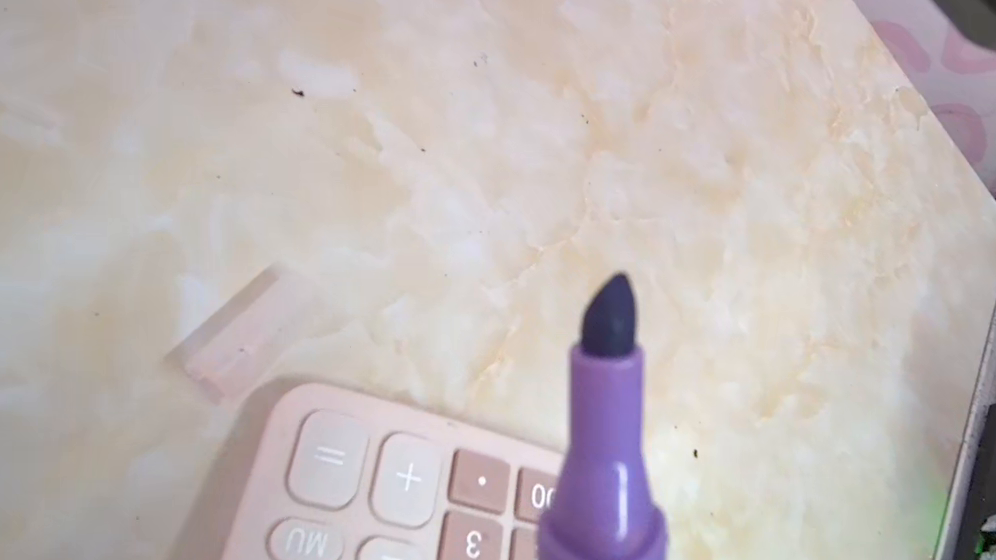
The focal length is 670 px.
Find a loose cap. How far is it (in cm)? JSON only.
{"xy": [236, 339], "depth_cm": 18.9}
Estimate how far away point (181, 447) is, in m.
0.17
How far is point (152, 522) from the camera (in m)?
0.17
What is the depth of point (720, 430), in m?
0.28
